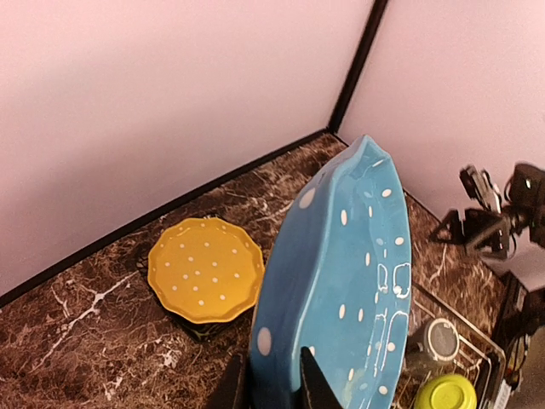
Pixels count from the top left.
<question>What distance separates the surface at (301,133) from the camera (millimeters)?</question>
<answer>Approximately 825 mm</answer>
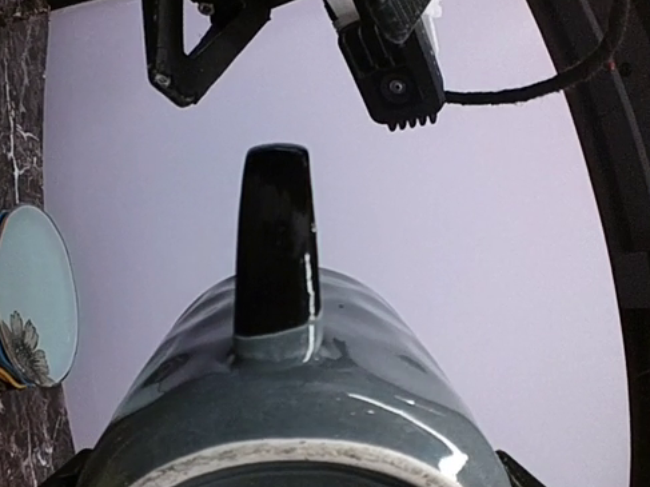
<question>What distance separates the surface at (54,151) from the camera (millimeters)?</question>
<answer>Approximately 642 mm</answer>
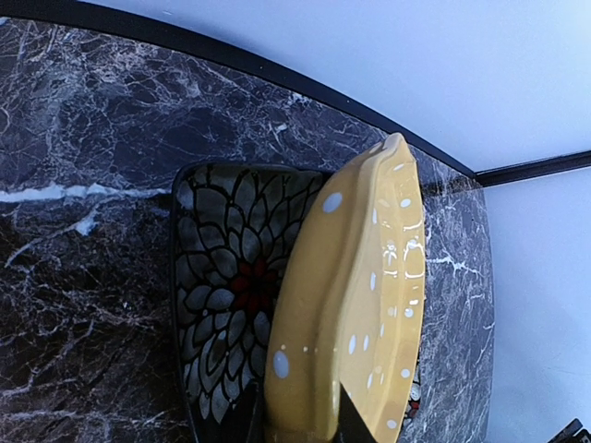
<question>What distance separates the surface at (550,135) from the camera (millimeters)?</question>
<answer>Approximately 381 mm</answer>
